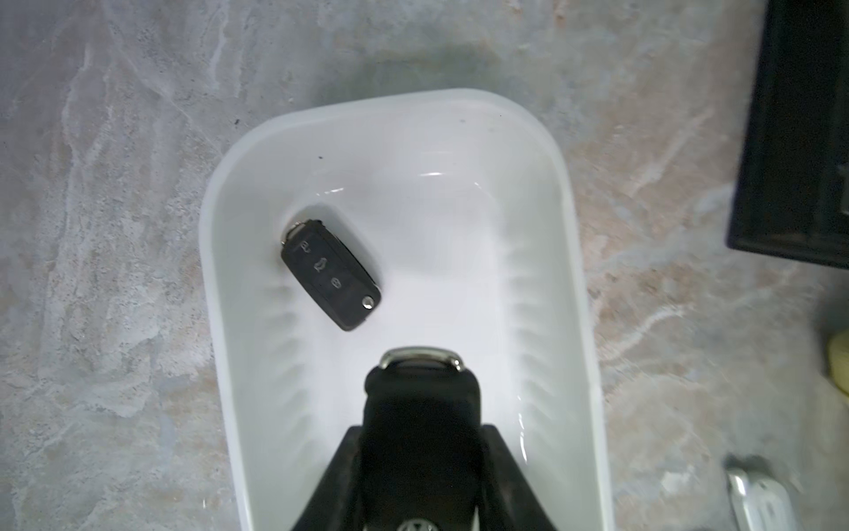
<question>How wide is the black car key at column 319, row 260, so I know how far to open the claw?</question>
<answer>3.5cm</answer>
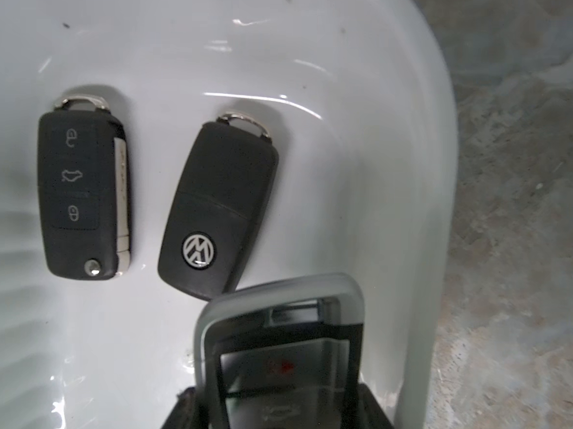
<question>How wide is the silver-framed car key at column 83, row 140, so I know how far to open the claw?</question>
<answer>3.4cm</answer>
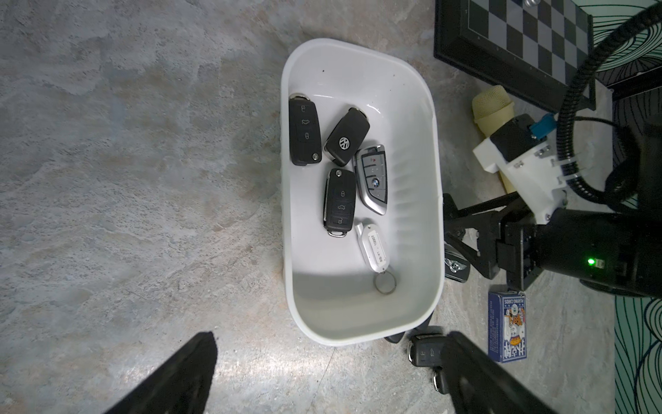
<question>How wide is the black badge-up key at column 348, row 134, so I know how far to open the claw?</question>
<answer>3.4cm</answer>
